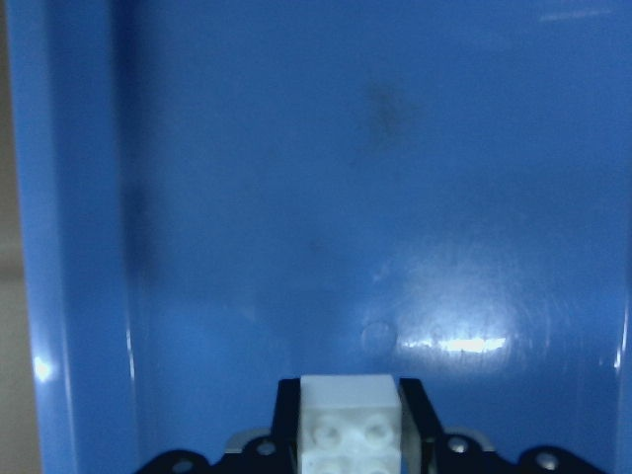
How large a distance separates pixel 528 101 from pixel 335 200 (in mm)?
93

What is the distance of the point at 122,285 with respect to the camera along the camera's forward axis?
19.5 centimetres

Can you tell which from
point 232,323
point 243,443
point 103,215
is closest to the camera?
point 243,443

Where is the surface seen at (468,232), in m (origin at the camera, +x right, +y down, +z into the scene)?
(0.066, -0.003, 0.201)

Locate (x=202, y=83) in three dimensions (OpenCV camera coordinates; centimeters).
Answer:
(-4.8, -6.5, 19.2)

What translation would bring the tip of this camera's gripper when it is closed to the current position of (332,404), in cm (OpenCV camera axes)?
(-0.8, -0.6, -1.7)

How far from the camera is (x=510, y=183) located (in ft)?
0.65

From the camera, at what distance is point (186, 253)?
0.656ft

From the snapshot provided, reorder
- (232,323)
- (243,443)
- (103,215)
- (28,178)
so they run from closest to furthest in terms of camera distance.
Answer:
1. (243,443)
2. (28,178)
3. (103,215)
4. (232,323)

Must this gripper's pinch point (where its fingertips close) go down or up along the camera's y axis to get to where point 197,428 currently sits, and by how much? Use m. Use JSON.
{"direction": "down", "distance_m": 0.029}

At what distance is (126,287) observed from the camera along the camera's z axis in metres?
0.20

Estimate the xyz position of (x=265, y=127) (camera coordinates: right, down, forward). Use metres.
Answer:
(-0.023, -0.047, 0.194)

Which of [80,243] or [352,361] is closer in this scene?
[80,243]

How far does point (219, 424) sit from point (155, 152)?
0.12 m

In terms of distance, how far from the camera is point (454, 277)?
203mm

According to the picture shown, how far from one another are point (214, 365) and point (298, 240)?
68 millimetres

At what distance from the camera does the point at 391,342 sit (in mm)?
206

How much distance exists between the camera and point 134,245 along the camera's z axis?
0.20m

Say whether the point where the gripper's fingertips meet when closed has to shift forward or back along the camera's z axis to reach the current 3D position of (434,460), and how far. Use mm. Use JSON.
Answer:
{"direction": "back", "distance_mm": 53}

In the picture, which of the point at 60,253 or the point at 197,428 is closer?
the point at 60,253

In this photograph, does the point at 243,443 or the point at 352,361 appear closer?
the point at 243,443

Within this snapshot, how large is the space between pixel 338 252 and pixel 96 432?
12.2cm

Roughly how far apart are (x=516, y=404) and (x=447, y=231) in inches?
3.46

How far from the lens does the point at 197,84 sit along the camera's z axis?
19.2 centimetres

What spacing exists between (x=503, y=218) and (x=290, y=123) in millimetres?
101

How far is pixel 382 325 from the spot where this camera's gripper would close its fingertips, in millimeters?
51

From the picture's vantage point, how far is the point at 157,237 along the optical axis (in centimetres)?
19.9
